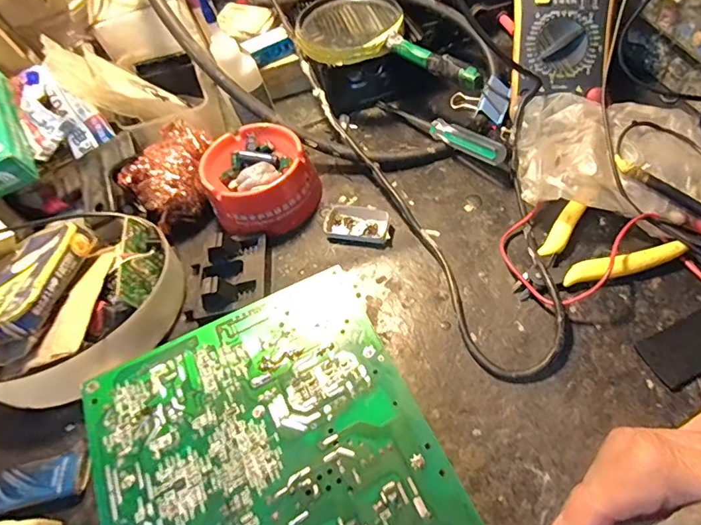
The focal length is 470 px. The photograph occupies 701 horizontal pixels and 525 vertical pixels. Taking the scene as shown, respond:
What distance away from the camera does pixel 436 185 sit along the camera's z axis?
0.385 meters

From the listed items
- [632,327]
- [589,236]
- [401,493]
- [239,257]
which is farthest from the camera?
[239,257]

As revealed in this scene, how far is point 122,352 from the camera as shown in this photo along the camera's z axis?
0.327m

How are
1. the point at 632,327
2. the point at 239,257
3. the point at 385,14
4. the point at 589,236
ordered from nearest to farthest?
the point at 632,327, the point at 589,236, the point at 239,257, the point at 385,14

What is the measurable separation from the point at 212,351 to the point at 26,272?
0.481 ft

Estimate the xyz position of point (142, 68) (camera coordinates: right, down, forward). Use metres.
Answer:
(-0.191, -0.184, 0.459)

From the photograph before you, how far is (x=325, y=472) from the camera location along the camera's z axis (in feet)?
0.833

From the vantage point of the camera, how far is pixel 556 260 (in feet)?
1.050

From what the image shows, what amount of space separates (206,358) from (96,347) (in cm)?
7.4

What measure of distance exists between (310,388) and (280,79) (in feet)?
1.017

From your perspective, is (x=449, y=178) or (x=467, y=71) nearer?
(x=467, y=71)

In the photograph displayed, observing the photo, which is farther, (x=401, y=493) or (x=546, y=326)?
(x=546, y=326)

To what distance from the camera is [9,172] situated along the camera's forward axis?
36.3cm

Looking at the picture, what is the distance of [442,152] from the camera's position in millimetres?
396

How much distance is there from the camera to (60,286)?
336 millimetres

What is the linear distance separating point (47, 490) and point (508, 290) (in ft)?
0.959

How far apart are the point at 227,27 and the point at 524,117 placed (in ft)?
0.972

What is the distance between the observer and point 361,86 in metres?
0.460

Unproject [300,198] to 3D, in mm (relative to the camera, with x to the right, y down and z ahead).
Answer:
(-37, -52, 378)

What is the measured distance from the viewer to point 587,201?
1.016 feet

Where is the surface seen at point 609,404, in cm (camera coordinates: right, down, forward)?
(15.5, 8.4, 26.9)

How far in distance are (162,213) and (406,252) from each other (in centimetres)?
19.7
